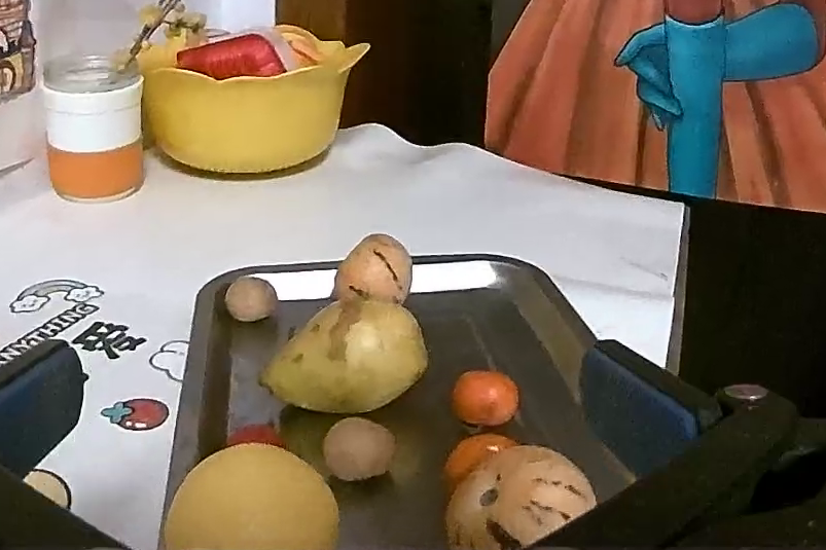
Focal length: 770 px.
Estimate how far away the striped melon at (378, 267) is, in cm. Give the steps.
Actual size ≈ 4.0 cm
Endpoints: (339, 264), (411, 270)
Size in the image = √((411 - 339)² + (270 - 264)²) = 72 px
Distance = focal length × actual size / size in the image = 770 × 4.0 / 72 = 42.8 cm
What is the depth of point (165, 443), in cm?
32.0
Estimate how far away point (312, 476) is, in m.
0.23
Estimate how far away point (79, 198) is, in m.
0.59
